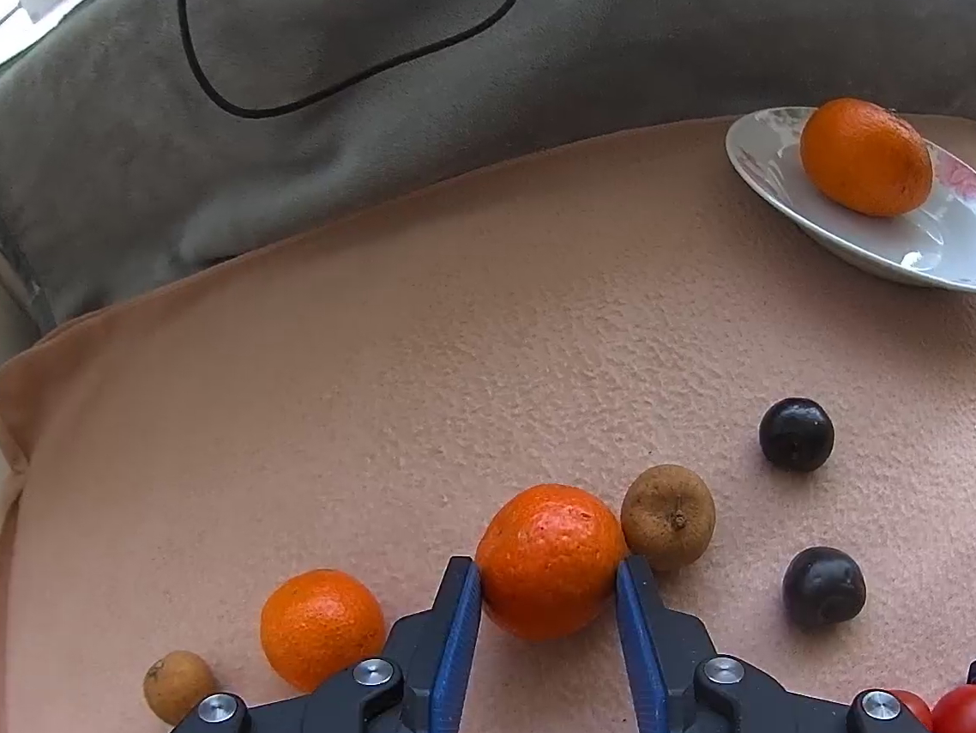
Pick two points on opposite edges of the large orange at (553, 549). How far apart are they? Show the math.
Physical span ≈ 3.9 cm
Opposite edges: (512, 633), (583, 491)
Apparent span = sqrt((583 - 512)^2 + (633 - 491)^2) = 159 px
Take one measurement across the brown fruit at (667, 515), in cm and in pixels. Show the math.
Physical span ≈ 2.6 cm
Opposite edges: (629, 486), (707, 546)
Apparent span = sqrt((707 - 629)^2 + (546 - 486)^2) = 98 px
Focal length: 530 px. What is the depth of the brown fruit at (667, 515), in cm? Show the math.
Depth = focal length * physical span / apparent span = 530 * 2.6 / 98 = 14.1 cm
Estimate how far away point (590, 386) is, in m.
0.19
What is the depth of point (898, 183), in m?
0.19
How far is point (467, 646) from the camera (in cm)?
9.6
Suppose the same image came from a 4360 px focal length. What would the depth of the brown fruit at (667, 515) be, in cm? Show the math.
Depth = focal length * physical span / apparent span = 4360 * 2.6 / 98 = 115.7 cm
